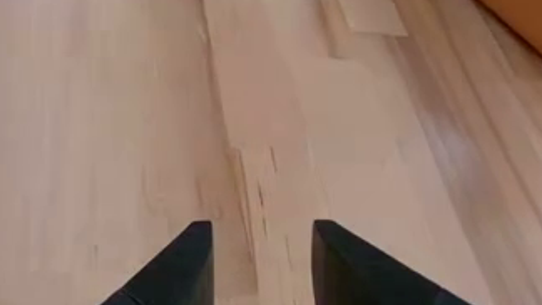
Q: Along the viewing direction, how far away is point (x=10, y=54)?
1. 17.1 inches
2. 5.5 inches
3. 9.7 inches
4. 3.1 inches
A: 3.
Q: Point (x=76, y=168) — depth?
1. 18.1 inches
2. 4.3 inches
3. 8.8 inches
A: 3.
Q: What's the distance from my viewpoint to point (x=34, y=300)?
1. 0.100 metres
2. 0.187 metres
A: 2.
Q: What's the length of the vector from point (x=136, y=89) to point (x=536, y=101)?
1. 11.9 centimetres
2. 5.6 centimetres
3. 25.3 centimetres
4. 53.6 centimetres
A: 3.
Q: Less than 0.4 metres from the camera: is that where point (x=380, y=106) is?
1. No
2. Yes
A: 2.
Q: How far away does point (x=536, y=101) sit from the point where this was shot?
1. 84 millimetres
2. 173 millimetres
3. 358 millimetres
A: 3.
